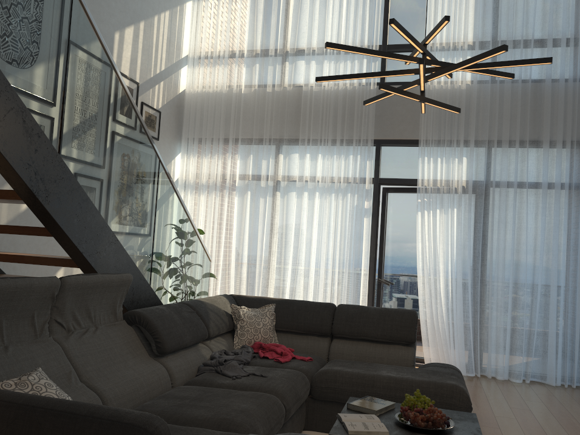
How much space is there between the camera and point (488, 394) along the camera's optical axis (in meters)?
4.83

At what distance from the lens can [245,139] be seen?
246 inches

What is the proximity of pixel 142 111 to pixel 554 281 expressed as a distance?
4.55 metres

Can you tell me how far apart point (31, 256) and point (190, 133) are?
3.46 meters

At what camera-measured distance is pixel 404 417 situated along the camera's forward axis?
268 centimetres

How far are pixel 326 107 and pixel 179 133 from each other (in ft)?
6.04

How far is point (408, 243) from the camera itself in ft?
20.3

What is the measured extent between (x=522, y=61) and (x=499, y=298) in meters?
3.41

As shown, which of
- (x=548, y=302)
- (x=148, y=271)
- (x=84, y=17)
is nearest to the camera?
(x=84, y=17)

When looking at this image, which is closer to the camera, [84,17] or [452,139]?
[84,17]

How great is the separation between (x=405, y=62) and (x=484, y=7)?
10.6ft

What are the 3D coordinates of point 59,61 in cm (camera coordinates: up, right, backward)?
(79, -117, -273)

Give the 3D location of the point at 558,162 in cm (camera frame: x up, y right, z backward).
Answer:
(55, 269, -542)

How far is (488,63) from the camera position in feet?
8.75

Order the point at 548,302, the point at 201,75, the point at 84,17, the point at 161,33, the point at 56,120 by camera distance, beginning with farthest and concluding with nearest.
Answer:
the point at 201,75 > the point at 161,33 > the point at 548,302 > the point at 84,17 > the point at 56,120

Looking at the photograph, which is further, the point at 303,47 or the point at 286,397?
the point at 303,47

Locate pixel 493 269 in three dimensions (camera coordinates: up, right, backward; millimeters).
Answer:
(-535, 2111, -5595)

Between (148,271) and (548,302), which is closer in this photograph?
(148,271)

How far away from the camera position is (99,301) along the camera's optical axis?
9.46 feet

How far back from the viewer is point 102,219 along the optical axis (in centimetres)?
308

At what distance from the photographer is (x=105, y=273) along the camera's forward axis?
115 inches

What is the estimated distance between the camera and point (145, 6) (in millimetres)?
5702

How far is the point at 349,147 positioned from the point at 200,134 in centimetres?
179
